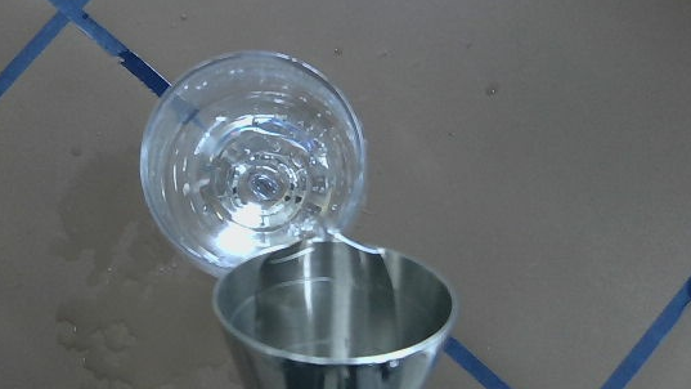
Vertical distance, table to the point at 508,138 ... 0.000 metres
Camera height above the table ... 0.360 metres
